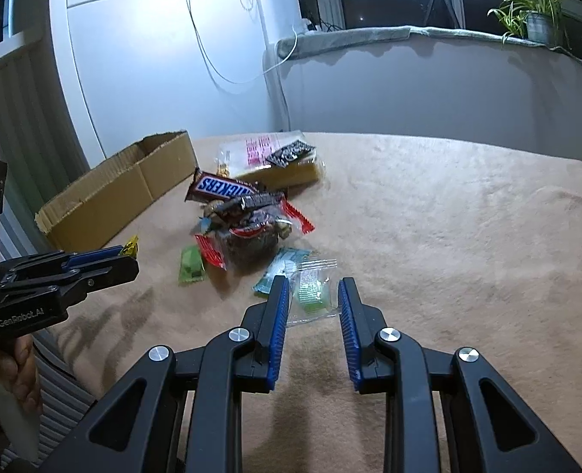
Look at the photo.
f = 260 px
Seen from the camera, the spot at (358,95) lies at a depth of 701 mm.
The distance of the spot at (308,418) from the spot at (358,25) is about 1668 mm.
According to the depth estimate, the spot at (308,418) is 108 mm from the camera.
